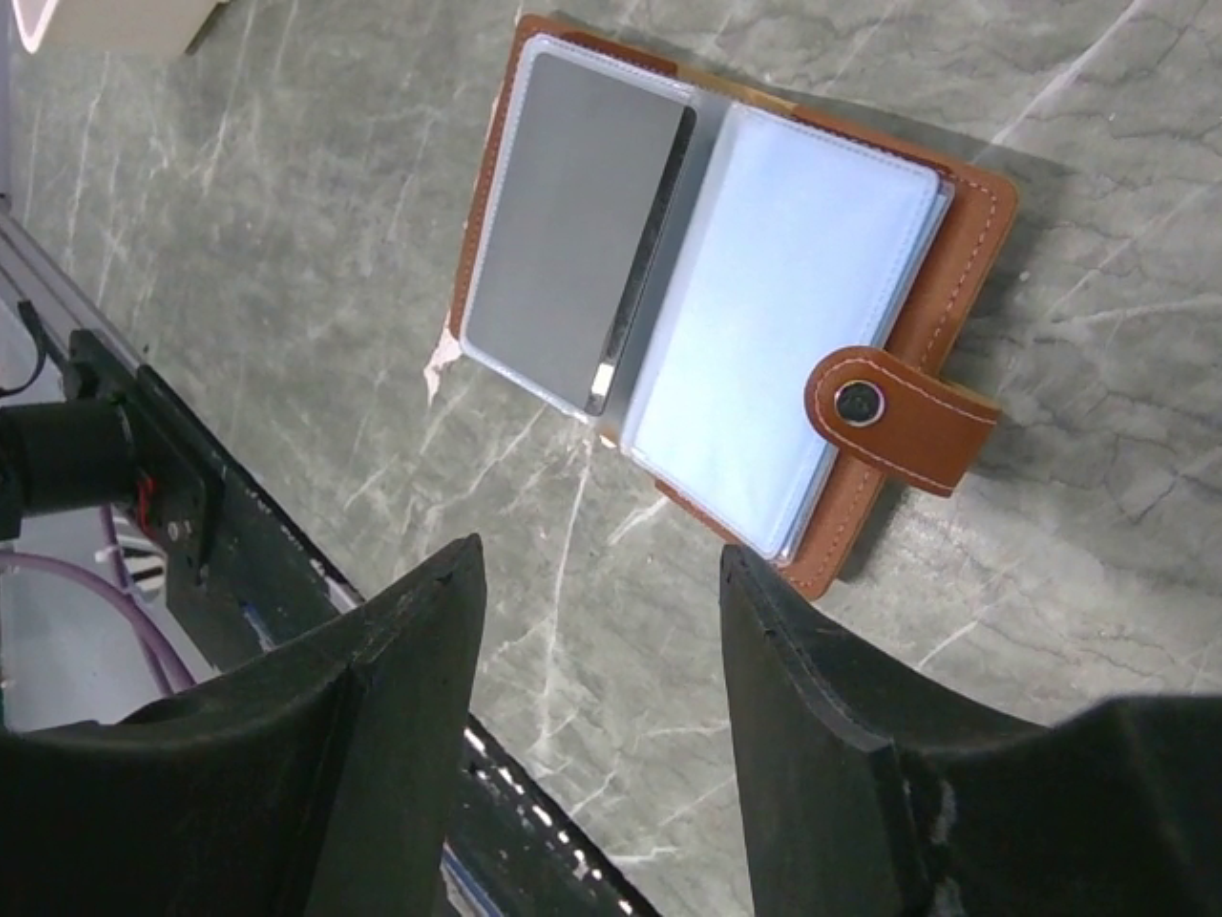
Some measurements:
At full length, the grey credit card at [600, 132] measures close to nine centimetres.
The estimated distance from the grey credit card at [600, 132] to the card holder at [898, 425] is eleven centimetres.
